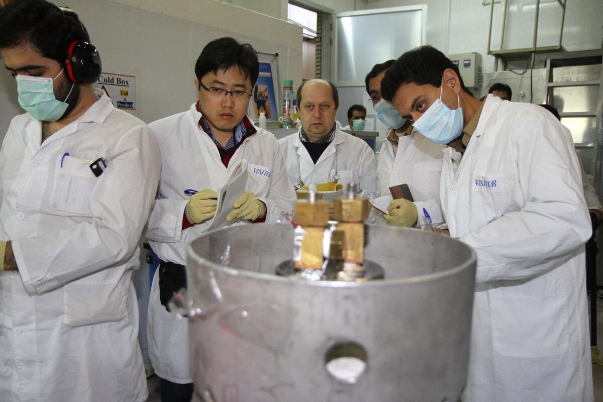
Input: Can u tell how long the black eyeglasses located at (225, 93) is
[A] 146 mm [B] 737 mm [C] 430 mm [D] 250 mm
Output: A
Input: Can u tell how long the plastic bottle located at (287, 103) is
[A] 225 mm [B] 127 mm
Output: A
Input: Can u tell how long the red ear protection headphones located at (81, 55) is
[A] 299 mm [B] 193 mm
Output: B
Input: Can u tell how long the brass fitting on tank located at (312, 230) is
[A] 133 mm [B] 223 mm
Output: A
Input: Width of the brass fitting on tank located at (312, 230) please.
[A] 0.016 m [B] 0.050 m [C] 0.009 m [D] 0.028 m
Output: B
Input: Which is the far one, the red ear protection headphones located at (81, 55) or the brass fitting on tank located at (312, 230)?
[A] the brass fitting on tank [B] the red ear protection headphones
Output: B
